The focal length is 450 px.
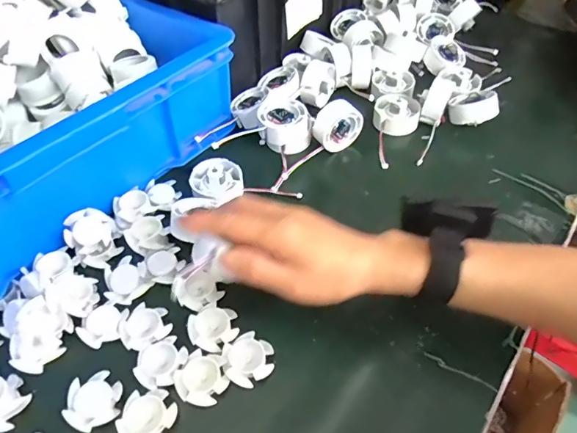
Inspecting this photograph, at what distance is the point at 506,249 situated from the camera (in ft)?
1.06

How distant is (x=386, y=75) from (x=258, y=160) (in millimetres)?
206

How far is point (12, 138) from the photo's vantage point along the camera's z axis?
459mm

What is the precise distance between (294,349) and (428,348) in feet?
0.36

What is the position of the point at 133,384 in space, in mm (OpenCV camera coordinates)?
(-121, 132, 352)

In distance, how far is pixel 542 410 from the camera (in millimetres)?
927

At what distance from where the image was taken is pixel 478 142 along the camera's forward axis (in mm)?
533

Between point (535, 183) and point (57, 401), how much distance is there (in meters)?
0.49

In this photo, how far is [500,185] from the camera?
48.5 cm

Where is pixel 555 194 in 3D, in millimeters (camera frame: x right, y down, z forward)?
(282, -23, 476)

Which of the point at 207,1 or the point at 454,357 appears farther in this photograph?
the point at 207,1

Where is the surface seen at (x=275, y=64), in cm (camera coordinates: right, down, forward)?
(-1.7, -20.2, 60.0)

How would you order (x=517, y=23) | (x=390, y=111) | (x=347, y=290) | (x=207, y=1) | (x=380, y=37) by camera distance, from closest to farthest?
(x=347, y=290) < (x=207, y=1) < (x=390, y=111) < (x=380, y=37) < (x=517, y=23)

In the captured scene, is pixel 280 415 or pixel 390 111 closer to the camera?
pixel 280 415

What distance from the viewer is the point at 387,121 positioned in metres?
0.53

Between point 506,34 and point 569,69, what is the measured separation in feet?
0.38

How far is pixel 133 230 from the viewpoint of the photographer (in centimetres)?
42.8

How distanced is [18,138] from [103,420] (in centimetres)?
30.1

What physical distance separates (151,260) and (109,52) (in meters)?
0.25

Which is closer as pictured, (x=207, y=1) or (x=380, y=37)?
(x=207, y=1)

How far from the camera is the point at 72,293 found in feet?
1.27

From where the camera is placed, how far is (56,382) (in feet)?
1.17

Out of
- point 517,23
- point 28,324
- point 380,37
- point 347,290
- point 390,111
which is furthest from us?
point 517,23
